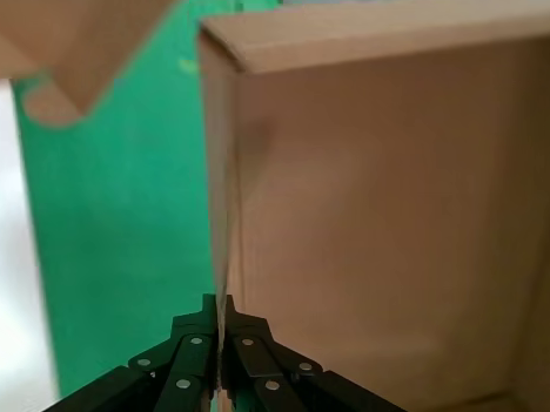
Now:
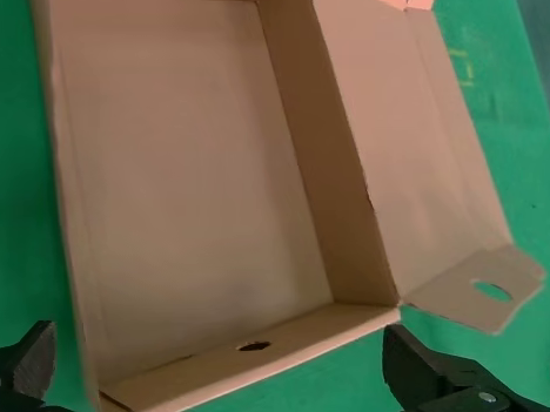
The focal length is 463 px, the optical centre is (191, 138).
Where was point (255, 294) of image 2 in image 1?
out of view
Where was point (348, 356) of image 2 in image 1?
out of view
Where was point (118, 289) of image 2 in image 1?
out of view
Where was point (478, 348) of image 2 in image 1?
out of view
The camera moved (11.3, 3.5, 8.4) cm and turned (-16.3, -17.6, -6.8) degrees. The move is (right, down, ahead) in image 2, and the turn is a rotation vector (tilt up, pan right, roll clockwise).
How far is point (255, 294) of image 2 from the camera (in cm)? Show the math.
Same point in image 1: out of view, so can't triangulate
Depth by eye ≈ 28.6 cm
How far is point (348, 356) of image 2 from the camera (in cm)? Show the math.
Same point in image 1: out of view, so can't triangulate
Depth by eye ≈ 30.6 cm
